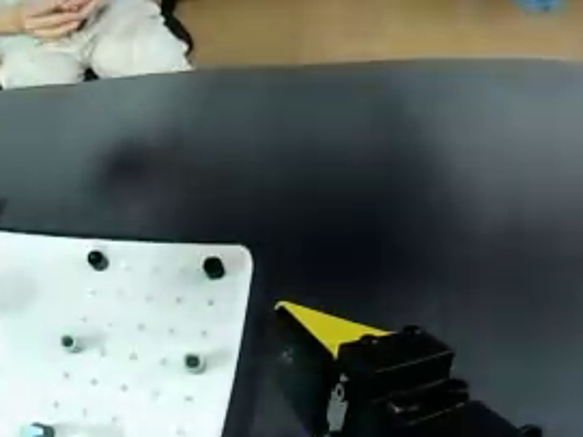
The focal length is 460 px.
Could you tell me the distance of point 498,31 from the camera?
148.8cm

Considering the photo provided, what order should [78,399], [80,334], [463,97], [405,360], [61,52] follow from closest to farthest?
[405,360], [78,399], [80,334], [463,97], [61,52]

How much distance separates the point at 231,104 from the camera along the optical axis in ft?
1.20

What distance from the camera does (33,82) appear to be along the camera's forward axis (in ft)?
2.74

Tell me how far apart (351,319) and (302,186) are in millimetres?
101

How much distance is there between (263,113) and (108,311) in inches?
7.57

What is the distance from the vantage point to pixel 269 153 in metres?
0.34

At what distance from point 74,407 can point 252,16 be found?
169.7cm

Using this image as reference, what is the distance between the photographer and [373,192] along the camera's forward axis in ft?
1.02

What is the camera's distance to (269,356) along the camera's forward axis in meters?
0.26

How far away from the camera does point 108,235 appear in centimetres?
30.8

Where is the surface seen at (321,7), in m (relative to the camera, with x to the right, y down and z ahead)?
(0.161, -0.794, 1.650)

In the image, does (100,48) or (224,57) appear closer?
(100,48)

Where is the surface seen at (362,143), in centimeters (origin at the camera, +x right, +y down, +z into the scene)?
(5.4, -5.3, 33.2)

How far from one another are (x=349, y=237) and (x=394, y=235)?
30 millimetres

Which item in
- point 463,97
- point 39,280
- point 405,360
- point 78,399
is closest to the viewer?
point 405,360

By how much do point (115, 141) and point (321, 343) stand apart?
0.32 m

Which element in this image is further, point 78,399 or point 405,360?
point 78,399

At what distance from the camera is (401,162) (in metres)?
0.32

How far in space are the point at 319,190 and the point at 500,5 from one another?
5.601 ft

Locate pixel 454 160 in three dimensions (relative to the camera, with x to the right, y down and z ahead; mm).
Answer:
(122, -36, 317)

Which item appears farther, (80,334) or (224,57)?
(224,57)

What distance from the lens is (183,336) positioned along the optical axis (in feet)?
0.85
